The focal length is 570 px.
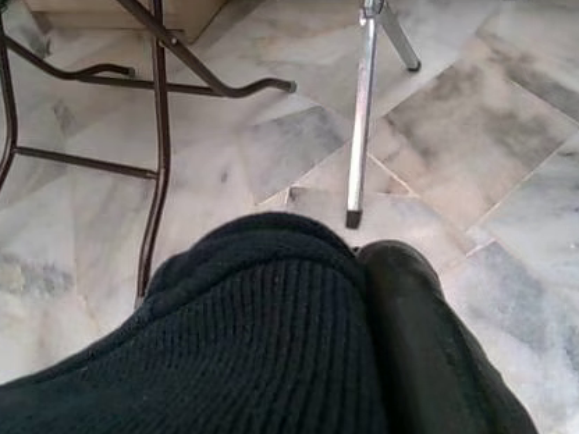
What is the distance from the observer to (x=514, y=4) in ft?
4.164

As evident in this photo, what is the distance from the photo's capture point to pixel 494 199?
37.89 inches

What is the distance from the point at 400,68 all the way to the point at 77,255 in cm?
77.7

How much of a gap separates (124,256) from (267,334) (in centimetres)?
102.0

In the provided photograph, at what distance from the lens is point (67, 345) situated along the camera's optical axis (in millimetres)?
934

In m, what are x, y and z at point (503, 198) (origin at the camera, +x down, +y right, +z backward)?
(-0.031, 0.359, -0.960)

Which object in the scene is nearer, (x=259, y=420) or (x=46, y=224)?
(x=259, y=420)

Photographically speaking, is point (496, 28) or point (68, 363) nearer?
point (68, 363)

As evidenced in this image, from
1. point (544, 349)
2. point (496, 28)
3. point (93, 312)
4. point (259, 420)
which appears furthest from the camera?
point (496, 28)

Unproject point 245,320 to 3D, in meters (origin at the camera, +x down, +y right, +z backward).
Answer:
(0.013, -0.006, -0.070)

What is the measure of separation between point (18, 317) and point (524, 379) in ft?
2.802

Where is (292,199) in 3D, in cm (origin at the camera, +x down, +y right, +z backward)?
(-3.1, 0.5, -104.1)

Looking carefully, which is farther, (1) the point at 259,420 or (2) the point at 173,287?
(2) the point at 173,287

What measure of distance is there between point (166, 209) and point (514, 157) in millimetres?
653

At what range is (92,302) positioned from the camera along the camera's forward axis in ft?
3.225

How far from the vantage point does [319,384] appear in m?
0.063

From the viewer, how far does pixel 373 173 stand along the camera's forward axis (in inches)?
41.20

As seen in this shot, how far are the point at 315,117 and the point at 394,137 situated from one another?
0.177 m

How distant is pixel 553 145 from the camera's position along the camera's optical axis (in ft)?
3.315

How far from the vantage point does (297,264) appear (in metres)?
0.075

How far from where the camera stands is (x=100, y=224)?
43.32 inches

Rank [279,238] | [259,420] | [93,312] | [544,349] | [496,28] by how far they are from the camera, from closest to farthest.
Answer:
1. [259,420]
2. [279,238]
3. [544,349]
4. [93,312]
5. [496,28]
